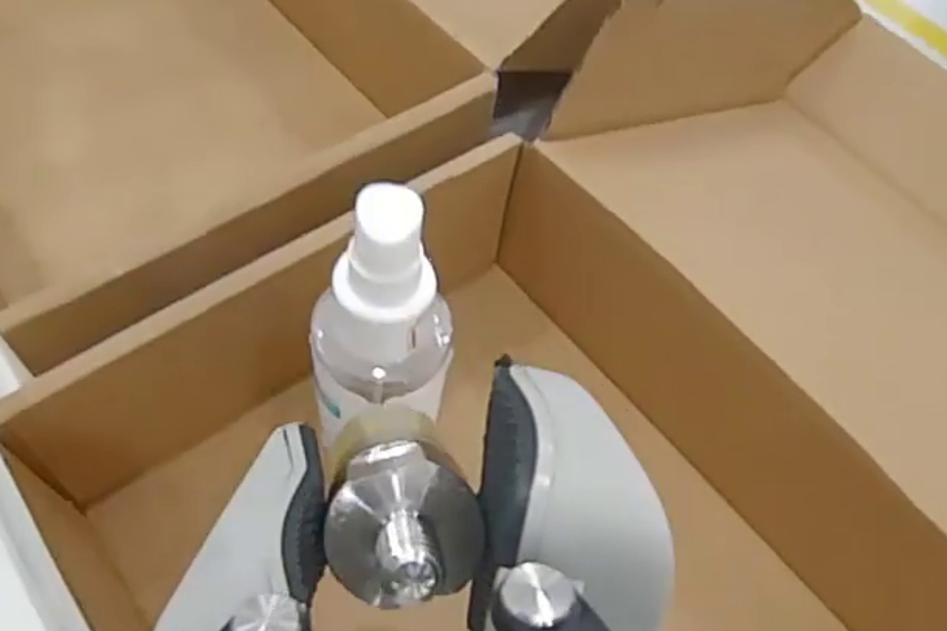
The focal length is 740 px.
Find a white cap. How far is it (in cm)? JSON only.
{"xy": [382, 279], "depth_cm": 17.4}
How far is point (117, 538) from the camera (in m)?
0.268
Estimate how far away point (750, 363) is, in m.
0.245
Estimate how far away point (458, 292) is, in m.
0.323
